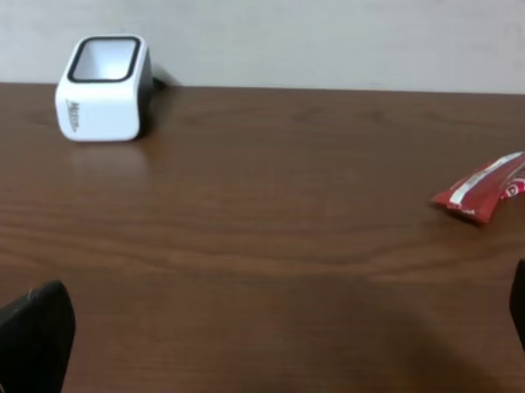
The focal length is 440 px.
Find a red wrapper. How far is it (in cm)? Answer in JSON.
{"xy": [502, 179], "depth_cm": 38.2}
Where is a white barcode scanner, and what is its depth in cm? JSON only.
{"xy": [105, 83], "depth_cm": 46.1}
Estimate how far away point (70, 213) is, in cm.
38.2
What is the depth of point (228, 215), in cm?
38.3
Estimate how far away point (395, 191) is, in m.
0.413
